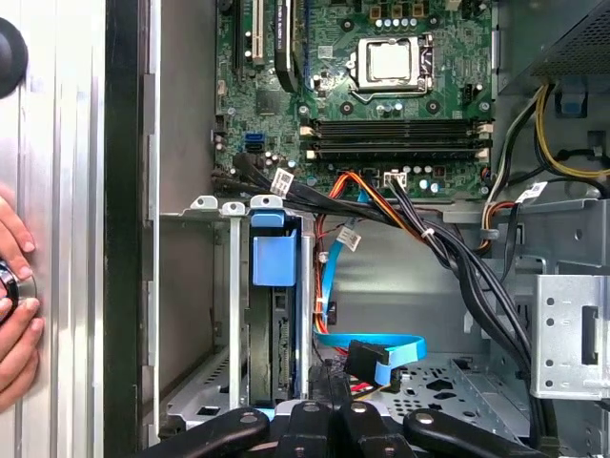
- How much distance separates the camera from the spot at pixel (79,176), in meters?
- about 0.380m
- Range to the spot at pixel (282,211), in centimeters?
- about 20.2cm
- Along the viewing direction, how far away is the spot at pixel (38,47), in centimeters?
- about 38.4cm
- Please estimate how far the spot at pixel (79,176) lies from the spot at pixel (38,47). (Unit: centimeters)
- about 14.1cm
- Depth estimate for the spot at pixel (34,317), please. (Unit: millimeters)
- about 382mm
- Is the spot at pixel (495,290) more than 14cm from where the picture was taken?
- yes
